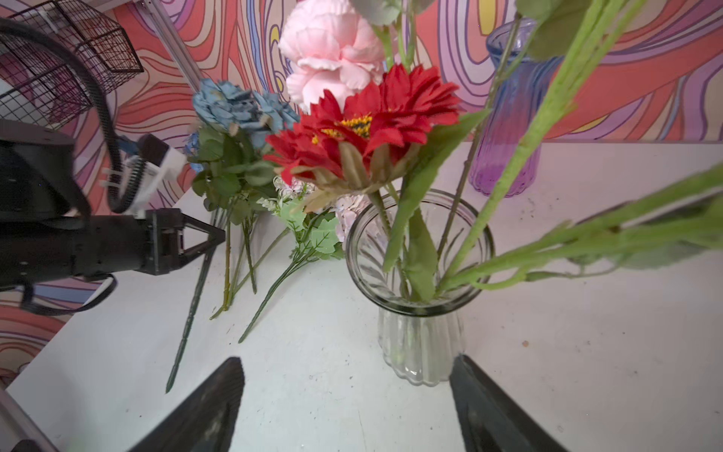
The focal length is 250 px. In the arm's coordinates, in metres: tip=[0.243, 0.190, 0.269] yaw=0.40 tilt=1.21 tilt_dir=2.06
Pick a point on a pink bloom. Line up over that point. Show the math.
Pink bloom: pixel (330, 43)
Spot straight below the gripper: (400, 435)
Offset right in the image ≈ 0.009 m (measured parallel to the ground, though from here the point appears left of the landing spot)
Offset up in the image ≈ 0.137 m
Image right, in the arm's axes = (cos(yaw), sin(yaw)) = (cos(0.40), sin(0.40)) = (0.921, 0.389)
Image up, in the arm's axes = (-sin(yaw), cos(yaw)) = (-0.389, 0.921)
Move = offset right × image right + offset up × image up = 0.009 × (0.921, 0.389) + 0.137 × (-0.389, 0.921) = (-0.045, 0.130) m
New position = tip + move = (0.243, 0.190) + (-0.045, 0.130) = (0.198, 0.320) m
Length of the move = √((-0.045)² + 0.130²) = 0.138 m
Lined up before moving (within 0.02 m)? 0.138 ≥ 0.02, so no
